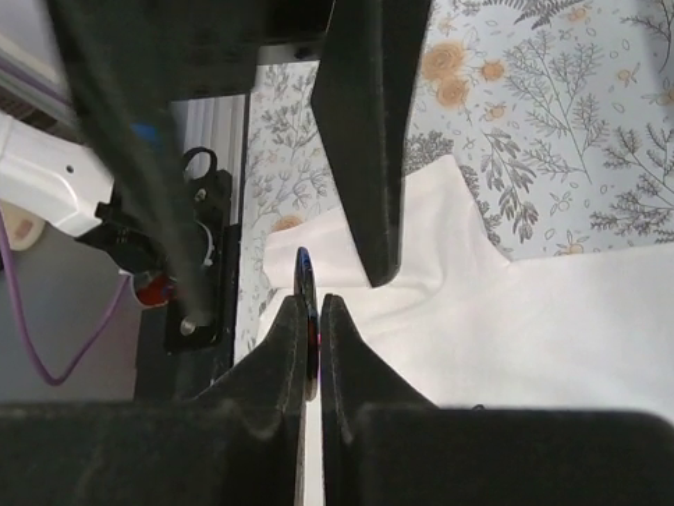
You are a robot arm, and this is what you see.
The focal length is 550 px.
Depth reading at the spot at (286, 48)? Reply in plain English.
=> It's 176 millimetres away.
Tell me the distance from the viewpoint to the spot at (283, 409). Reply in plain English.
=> Around 73 millimetres.
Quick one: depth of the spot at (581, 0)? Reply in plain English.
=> I'd estimate 466 millimetres.
